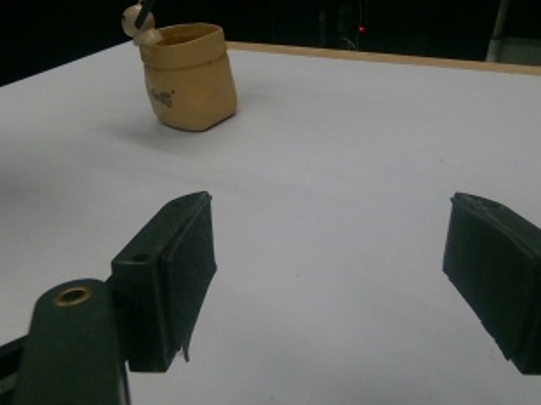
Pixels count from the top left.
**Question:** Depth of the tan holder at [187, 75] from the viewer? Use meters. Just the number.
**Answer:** 0.317

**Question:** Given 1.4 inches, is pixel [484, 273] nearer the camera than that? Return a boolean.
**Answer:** false

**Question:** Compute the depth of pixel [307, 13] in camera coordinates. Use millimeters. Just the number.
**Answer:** 1673

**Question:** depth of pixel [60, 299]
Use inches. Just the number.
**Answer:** 2.6

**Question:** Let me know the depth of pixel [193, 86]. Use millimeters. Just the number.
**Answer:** 322

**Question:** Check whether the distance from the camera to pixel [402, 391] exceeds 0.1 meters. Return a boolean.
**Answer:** true

